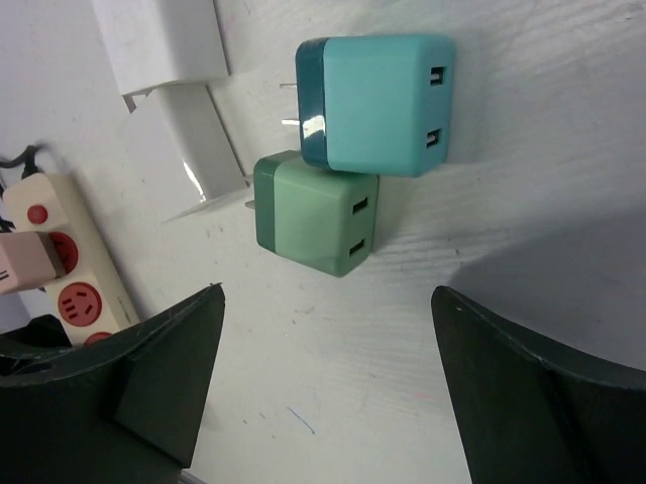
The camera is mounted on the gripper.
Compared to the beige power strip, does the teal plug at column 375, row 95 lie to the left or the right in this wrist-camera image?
right
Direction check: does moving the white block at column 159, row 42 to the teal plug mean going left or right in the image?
right
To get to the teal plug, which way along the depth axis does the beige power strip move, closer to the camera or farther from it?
closer
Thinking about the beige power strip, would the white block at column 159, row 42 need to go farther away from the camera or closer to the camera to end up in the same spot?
farther
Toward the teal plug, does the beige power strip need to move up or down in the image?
up
